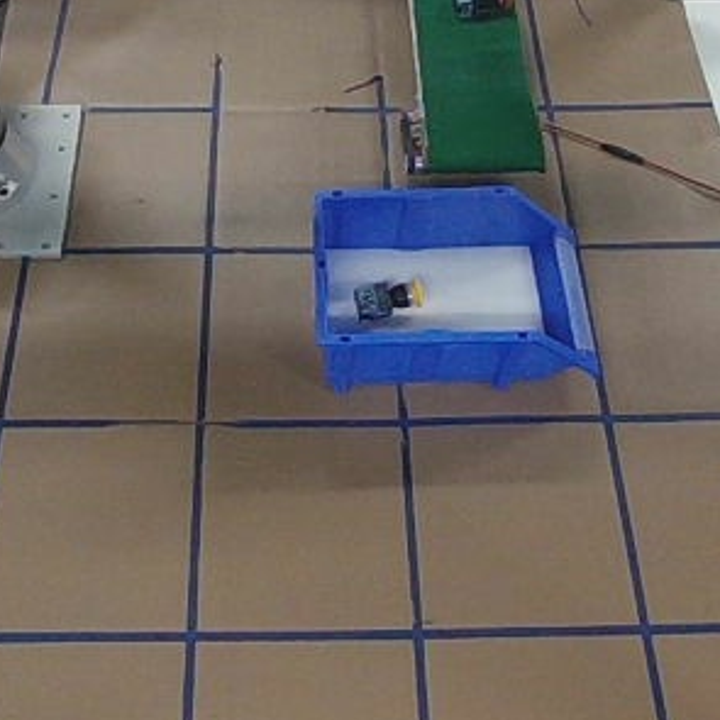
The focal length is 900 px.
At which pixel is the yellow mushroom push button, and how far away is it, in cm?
(374, 301), 107.9 cm
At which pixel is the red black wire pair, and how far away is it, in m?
(616, 152), 1.251 m
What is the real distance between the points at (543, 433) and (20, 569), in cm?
60.8
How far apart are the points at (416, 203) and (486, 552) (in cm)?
40.4
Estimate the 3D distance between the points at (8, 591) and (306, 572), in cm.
32.1
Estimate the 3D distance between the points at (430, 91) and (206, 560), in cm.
67.5
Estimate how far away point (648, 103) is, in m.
1.293
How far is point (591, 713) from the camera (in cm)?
90.5
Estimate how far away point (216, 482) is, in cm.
102.7
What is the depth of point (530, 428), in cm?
105.4
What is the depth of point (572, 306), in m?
1.067
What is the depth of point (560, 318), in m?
1.068
